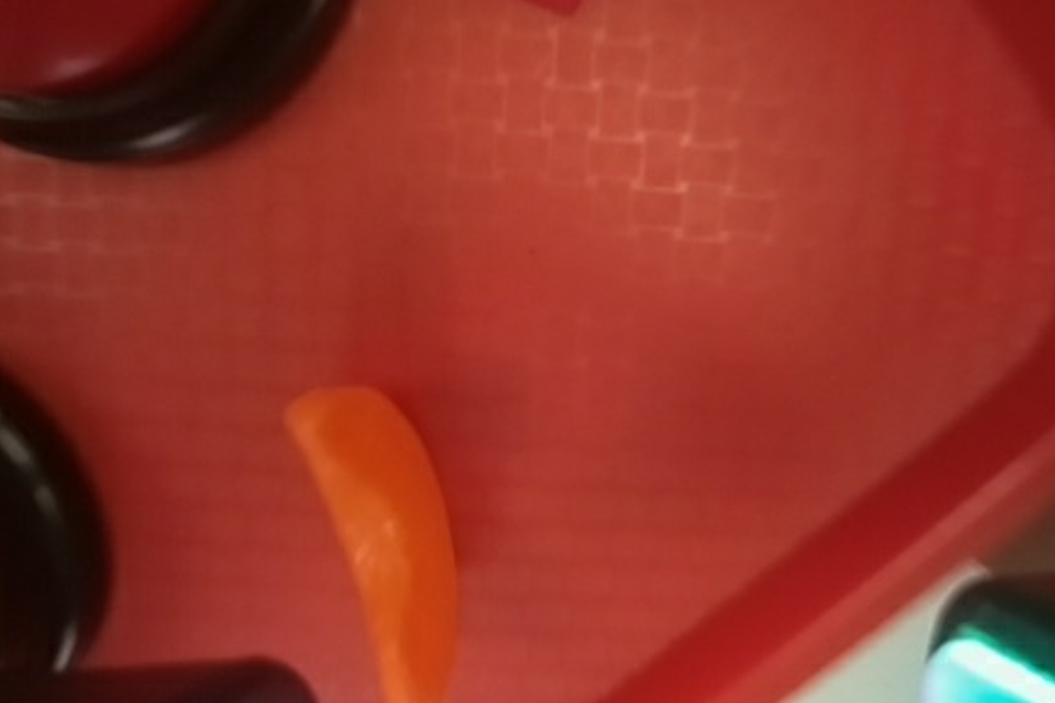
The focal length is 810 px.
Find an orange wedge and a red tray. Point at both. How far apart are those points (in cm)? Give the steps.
Orange wedge: pixel (382, 545), depth ≈ 13.5 cm
Red tray: pixel (919, 240), depth ≈ 15.4 cm
Offset in the image plane ≈ 11.2 cm
Depth offset = 15.4 - 13.5 = 1.9 cm
Straight-line distance = sqrt(offset in the image plane^2 + depth offset^2) = sqrt(11.2^2 + 1.9^2) = 11.4 cm
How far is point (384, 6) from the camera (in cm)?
13.5
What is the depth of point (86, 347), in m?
0.145
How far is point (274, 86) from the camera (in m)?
0.132
